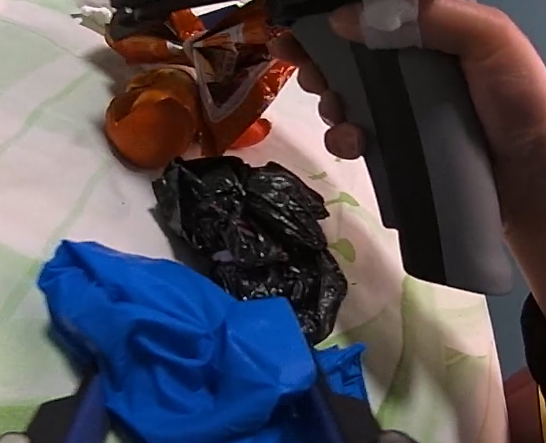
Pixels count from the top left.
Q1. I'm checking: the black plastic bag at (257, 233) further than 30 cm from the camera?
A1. no

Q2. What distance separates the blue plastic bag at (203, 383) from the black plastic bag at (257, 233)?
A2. 5.7 cm

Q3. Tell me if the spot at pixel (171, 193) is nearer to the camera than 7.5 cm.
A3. no

